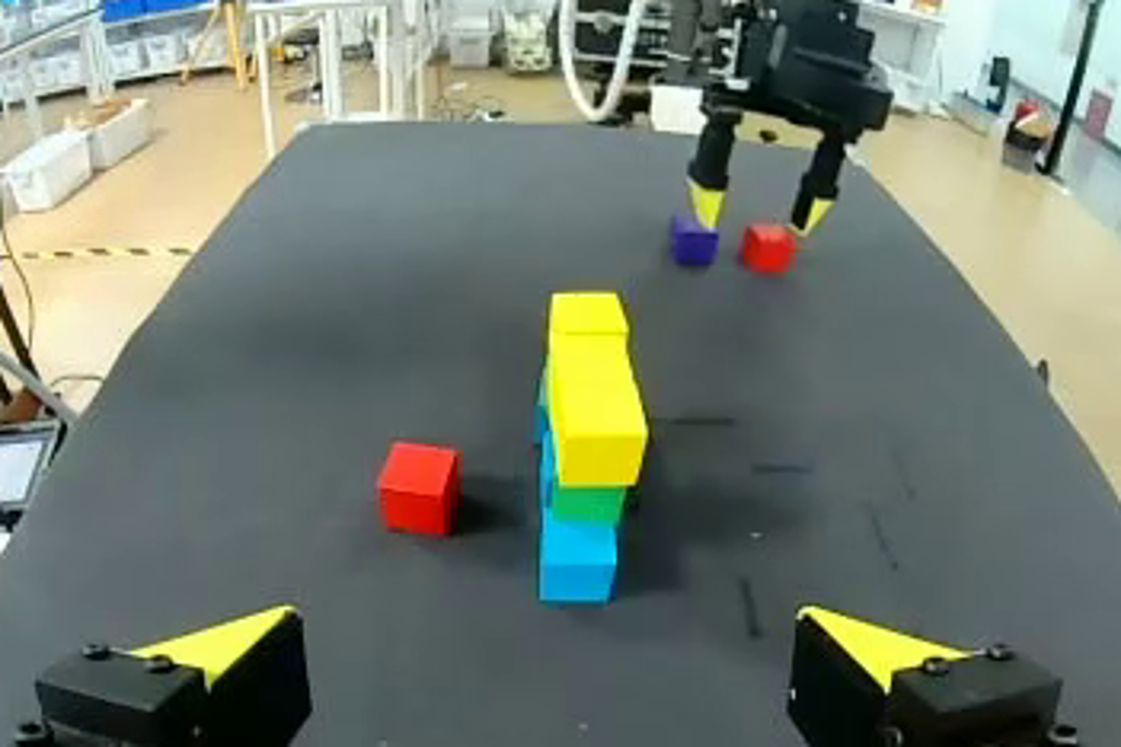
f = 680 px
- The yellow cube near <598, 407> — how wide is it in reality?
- Something like 0.034 m.
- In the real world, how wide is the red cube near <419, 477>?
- Probably around 0.037 m.
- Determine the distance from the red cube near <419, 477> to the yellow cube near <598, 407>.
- That's roughly 0.096 m.
